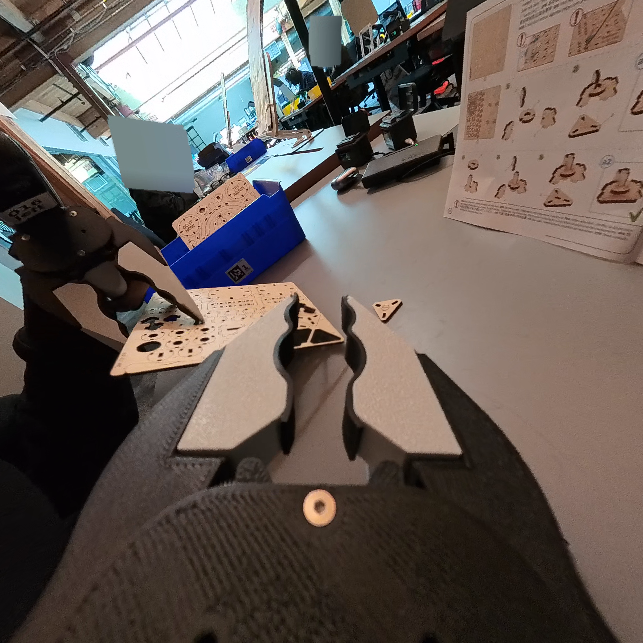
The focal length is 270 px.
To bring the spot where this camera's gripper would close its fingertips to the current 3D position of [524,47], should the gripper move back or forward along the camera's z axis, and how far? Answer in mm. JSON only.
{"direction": "forward", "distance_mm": 47}

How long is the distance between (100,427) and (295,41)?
22.344 feet

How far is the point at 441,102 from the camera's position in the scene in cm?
235.9

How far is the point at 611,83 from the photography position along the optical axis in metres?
0.163

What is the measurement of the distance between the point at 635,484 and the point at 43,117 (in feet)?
24.320

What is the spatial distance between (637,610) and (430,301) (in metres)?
0.194

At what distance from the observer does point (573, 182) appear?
19.6 centimetres

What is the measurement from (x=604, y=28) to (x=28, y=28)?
21.190 ft

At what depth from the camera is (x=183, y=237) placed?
0.565 meters

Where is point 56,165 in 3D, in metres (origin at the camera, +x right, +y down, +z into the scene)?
(-1.373, -0.805, 1.395)

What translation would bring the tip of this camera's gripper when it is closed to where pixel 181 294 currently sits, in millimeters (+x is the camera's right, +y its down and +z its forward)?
(-133, -12, 104)

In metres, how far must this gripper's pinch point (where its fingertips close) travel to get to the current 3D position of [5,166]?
0.223

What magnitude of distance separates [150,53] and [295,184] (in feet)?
21.648

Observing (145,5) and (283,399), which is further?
(145,5)

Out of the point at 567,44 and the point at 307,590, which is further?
the point at 567,44

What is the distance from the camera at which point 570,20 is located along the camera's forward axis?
17.1 centimetres

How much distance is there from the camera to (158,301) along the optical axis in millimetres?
311

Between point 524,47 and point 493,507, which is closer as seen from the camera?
point 493,507

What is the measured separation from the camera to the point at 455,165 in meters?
0.293

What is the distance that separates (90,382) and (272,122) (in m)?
1.067

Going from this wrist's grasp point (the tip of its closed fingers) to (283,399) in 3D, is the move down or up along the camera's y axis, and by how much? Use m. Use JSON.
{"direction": "down", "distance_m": 0.036}

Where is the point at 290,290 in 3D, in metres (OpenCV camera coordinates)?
(-0.042, -0.041, 0.364)

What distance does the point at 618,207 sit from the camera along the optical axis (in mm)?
177

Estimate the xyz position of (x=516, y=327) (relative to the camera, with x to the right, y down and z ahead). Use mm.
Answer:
(138, 4, 191)

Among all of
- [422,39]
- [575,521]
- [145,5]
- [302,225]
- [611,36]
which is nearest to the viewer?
[575,521]

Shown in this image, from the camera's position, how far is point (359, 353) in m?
0.099

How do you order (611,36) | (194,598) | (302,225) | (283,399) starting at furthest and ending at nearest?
1. (302,225)
2. (611,36)
3. (283,399)
4. (194,598)
